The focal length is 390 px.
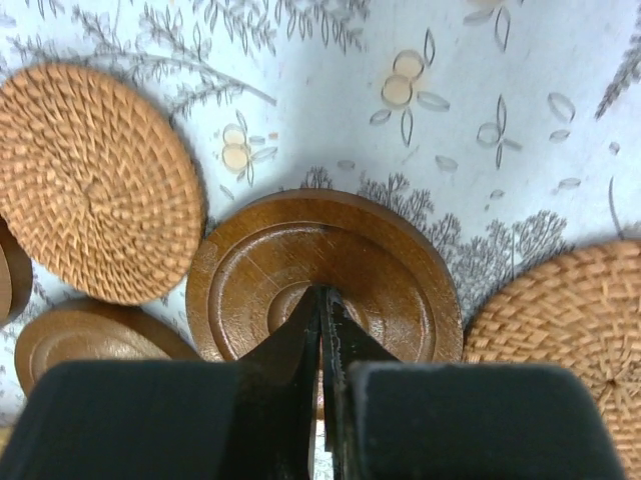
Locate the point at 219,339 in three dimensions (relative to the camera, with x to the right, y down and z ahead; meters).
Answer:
(-0.044, 0.040, 0.164)

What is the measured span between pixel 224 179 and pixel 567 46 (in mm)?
116

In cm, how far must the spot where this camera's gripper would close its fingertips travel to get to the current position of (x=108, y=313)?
9.9

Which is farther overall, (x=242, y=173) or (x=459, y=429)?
(x=242, y=173)

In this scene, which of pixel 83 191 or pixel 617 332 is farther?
pixel 83 191

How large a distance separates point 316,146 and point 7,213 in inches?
5.55

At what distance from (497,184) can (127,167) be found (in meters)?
0.131

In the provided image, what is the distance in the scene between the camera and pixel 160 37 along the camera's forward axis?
0.131 metres

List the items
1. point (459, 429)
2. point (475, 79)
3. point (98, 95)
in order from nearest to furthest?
point (459, 429) < point (475, 79) < point (98, 95)

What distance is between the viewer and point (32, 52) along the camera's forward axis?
14.3 cm

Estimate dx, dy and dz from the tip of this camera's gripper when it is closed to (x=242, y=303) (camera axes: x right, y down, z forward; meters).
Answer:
(-0.031, 0.005, 0.006)

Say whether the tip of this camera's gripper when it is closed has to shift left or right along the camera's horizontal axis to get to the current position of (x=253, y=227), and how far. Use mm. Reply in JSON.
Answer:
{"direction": "left", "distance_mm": 24}

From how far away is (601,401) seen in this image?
0.142 meters

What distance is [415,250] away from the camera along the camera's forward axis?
0.130 m

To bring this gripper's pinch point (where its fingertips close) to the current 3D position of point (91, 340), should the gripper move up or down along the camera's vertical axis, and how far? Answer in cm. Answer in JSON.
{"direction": "down", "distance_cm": 2.6}

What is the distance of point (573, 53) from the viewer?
10.8cm

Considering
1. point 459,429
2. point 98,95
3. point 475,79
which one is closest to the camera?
point 459,429

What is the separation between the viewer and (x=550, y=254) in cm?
13.0

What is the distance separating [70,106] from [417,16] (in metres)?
0.124

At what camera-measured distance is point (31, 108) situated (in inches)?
5.76

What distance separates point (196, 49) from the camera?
13.0cm

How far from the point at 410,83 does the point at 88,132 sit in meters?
0.117

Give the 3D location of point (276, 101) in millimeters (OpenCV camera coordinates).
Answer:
(-16, -48, 131)

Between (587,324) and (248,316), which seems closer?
(587,324)

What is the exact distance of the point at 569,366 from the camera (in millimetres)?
140

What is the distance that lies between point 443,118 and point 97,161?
12.6 centimetres

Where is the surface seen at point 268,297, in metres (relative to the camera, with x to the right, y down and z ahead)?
(-0.021, 0.020, 0.151)
